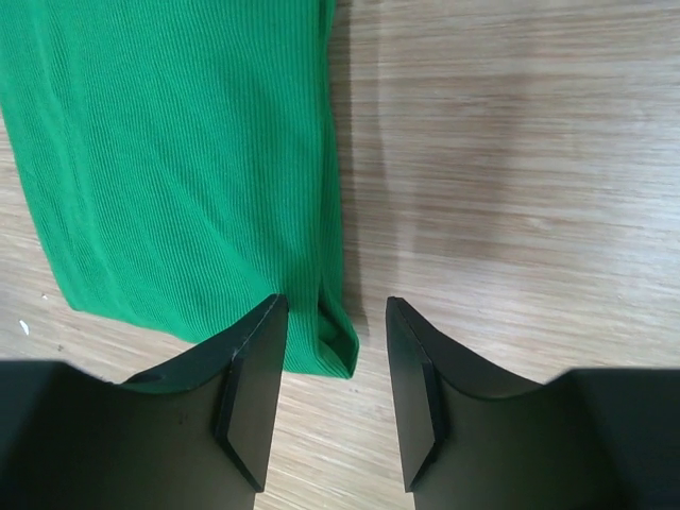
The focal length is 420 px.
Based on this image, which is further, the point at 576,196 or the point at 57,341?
the point at 57,341

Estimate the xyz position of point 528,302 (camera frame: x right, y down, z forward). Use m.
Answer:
(0.071, 0.018, 0.156)

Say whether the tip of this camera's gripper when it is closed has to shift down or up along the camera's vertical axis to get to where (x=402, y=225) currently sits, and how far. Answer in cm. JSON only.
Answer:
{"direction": "up", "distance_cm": 2.9}

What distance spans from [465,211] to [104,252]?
160 mm

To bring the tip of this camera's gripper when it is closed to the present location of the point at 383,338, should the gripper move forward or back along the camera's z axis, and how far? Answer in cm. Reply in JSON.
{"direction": "forward", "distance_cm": 4.5}

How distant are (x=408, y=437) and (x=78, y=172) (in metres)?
0.175

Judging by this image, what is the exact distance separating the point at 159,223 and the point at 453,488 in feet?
0.490

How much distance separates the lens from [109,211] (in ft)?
0.591

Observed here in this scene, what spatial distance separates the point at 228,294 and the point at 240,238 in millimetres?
31

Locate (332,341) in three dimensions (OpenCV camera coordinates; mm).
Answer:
(-4, 38, 183)

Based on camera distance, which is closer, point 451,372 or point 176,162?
point 451,372

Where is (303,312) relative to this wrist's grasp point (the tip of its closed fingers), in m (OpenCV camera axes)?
(-0.012, 0.005, 0.014)

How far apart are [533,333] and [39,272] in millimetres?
333

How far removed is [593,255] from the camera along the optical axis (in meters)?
0.139

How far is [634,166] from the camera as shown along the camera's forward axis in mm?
123

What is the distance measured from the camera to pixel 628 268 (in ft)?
0.447

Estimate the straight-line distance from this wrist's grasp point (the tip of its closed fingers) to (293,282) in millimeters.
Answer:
20

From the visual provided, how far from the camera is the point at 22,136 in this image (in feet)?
0.631

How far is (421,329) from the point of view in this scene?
10.6 centimetres

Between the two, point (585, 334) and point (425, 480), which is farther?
point (585, 334)

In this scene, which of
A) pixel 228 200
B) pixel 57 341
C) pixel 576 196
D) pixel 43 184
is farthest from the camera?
pixel 57 341

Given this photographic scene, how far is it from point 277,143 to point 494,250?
0.286 ft

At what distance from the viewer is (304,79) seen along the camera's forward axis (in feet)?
0.447

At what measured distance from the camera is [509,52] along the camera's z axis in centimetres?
12.4

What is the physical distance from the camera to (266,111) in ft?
0.462

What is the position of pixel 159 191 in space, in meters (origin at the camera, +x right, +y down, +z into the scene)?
(-0.073, -0.025, 0.167)

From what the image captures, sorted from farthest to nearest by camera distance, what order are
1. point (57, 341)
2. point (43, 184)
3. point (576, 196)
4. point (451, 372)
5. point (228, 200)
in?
point (57, 341) → point (43, 184) → point (228, 200) → point (576, 196) → point (451, 372)
